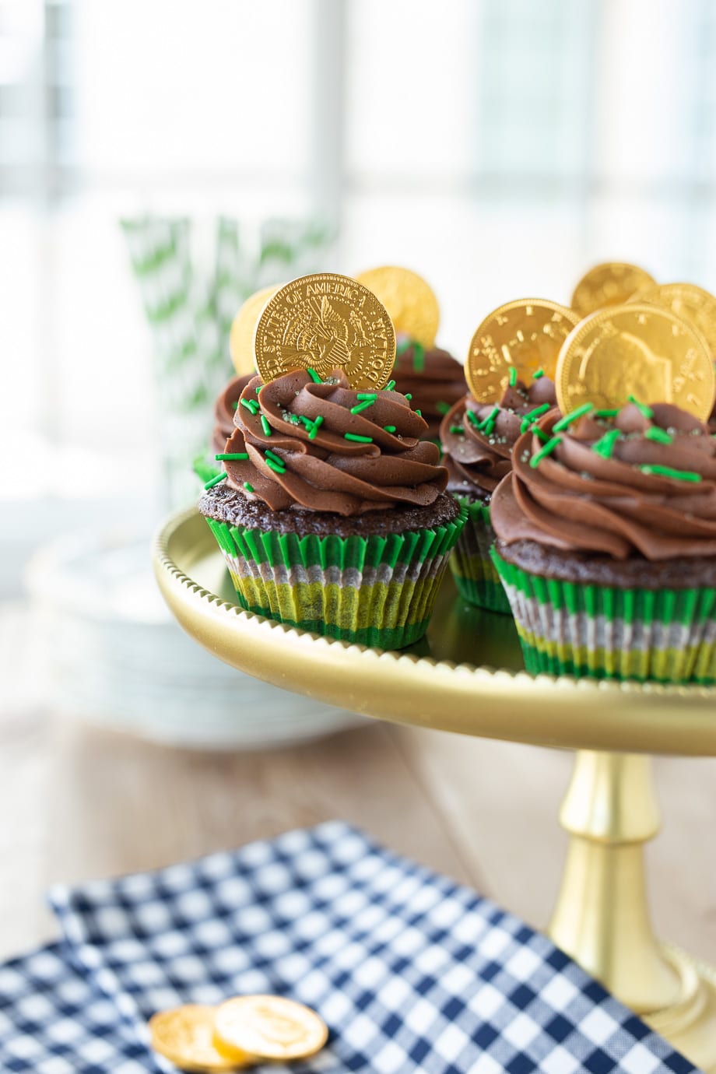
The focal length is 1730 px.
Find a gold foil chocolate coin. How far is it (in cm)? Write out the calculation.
Position in the image: (325, 331)
Opposite edges: (257, 324), (394, 341)
Size in pixels = √((394 - 257)² + (341 - 324)²) = 138 px
Real size ≈ 3.9 cm
Distance = focal length × real size / size in pixels = 1730 × 3.9 / 138 = 48.9 cm
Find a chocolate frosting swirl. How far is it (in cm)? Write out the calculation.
Position in the image: (331, 447)
Opposite edges: (233, 432), (446, 471)
Size in pixels = √((446 - 233)² + (471 - 432)²) = 217 px
Real size ≈ 5.9 cm
Distance = focal length × real size / size in pixels = 1730 × 5.9 / 217 = 47.0 cm
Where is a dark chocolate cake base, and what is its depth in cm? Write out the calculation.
Position in the image: (323, 522)
Opposite edges: (198, 509), (454, 520)
Size in pixels = √((454 - 198)² + (520 - 509)²) = 256 px
Real size ≈ 7.1 cm
Distance = focal length × real size / size in pixels = 1730 × 7.1 / 256 = 48.0 cm
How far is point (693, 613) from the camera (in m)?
0.43
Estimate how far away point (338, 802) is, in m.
0.71
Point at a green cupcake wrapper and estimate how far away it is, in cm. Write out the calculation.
Position in the image: (342, 580)
Opposite edges: (229, 571), (438, 587)
Size in pixels = √((438 - 229)² + (587 - 571)²) = 210 px
Real size ≈ 5.9 cm
Distance = focal length × real size / size in pixels = 1730 × 5.9 / 210 = 48.6 cm
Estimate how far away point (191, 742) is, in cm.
73.4
